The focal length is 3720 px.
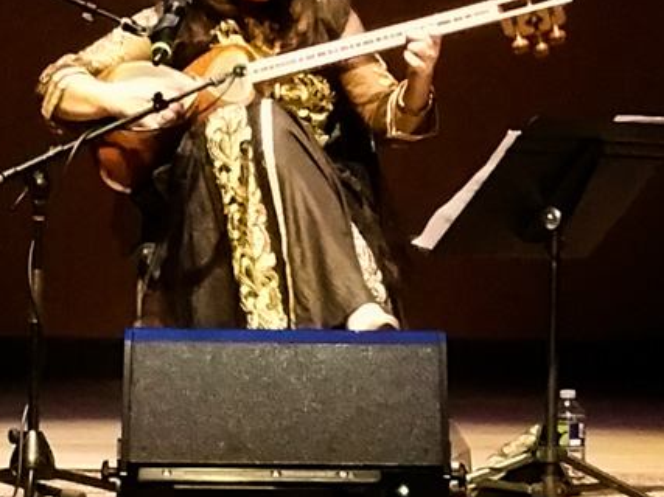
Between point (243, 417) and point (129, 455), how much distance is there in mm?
180

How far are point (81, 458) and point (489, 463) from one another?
4.42ft

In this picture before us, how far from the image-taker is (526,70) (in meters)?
11.8

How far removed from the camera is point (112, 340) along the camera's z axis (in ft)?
39.1

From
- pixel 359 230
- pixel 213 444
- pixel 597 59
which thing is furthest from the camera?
pixel 597 59

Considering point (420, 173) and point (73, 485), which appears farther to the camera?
point (420, 173)

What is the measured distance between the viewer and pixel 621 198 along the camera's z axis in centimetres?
706

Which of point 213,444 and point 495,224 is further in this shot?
point 495,224

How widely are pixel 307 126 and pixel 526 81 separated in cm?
486

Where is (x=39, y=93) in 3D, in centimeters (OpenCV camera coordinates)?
(-57, -30, 723)

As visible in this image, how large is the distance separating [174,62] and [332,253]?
0.90 metres

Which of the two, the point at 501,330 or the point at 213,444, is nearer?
the point at 213,444

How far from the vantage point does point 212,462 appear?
18.3 feet

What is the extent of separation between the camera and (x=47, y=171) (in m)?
6.78

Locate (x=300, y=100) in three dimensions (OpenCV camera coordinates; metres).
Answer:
(-0.06, -0.29, 7.13)

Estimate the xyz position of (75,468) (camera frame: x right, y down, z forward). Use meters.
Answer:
(-0.55, 0.47, 8.02)

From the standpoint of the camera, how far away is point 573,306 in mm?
11950

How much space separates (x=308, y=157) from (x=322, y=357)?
3.74ft

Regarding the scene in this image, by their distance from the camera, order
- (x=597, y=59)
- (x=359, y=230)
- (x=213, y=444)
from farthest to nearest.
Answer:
(x=597, y=59), (x=359, y=230), (x=213, y=444)

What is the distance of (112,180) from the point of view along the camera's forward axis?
7.16 m

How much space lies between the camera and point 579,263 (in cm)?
1179

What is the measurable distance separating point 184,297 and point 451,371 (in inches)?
200

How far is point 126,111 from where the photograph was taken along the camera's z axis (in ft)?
22.4
